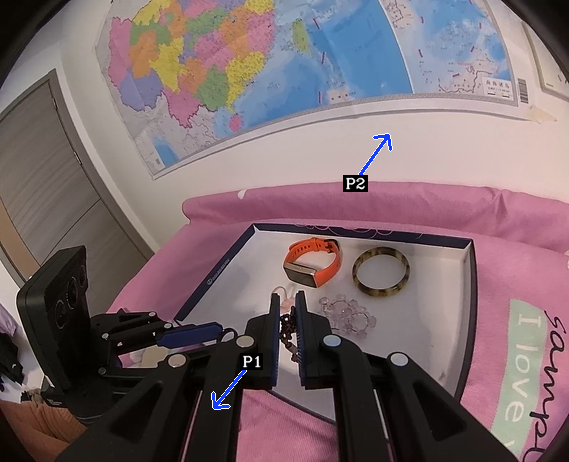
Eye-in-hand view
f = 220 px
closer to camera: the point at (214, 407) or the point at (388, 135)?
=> point at (214, 407)
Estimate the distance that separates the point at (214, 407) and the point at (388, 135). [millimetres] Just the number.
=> 288
